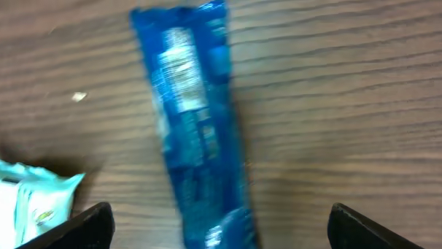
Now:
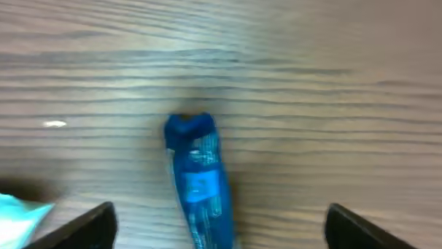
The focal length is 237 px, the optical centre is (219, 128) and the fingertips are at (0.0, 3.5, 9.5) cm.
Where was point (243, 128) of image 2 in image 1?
[272, 71]
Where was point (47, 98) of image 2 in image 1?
[66, 73]
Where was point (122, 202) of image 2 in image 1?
[152, 172]
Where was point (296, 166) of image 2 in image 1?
[344, 107]
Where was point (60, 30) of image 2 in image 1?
[68, 1]
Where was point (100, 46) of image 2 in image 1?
[107, 9]
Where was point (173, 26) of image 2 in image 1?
out of view
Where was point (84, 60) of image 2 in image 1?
[95, 27]
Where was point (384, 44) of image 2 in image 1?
out of view
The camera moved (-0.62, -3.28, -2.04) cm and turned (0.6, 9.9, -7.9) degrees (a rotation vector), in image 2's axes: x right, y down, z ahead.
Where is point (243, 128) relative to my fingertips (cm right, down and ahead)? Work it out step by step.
Match in image 1: (272, 71)
Lens distortion: small
Corrected for the turn = (272, 71) rotated by (-0.6, -9.9, 7.9) degrees = (237, 80)
Shift in y = 80 − 128 = -48 px
Pixels from centre = 80 − 128 = -48 px
Depth = (focal length × move down − pixels from centre × move ahead) / shift = (237 × (-3.28) − (-48) × (-2.04)) / (-48) = (-777.36 − 97.92) / (-48) = -875.28 / (-48) = 18.2 cm
Right of the camera = (x − centre x) × depth / focal length = (243 − 219) × 18.2 / 237 = 1.8 cm
Down from the camera = (y − centre y) × depth / focal length = (128 − 128) × 18.2 / 237 = 0.0 cm
Offset = (right, down, depth) − fingertips = (1.8, 0.0, 18.2) − (0.0, 3.5, 9.5) = (1.8, -3.5, 8.7) cm
Is that point where the fingertips would close? no
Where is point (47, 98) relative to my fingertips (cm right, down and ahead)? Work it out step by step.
Match in image 1: (66, 73)
Lens distortion: small
Corrected for the turn = (66, 73) rotated by (-0.6, -9.9, 7.9) degrees = (12, 42)
Shift in y = 42 − 98 = -56 px
Pixels from centre = 42 − 128 = -86 px
Depth = (focal length × move down − pixels from centre × move ahead) / shift = (237 × (-3.28) − (-86) × (-2.04)) / (-56) = (-777.36 − 175.44) / (-56) = -952.8 / (-56) = 17.0 cm
Right of the camera ≈ -12.5 cm
Down from the camera ≈ -2.2 cm
Offset = (right, down, depth) − fingertips = (-12.5, -2.2, 17.0) − (0.0, 3.5, 9.5) = (-12.5, -5.7, 7.5) cm
Is that point where the fingertips would close? no
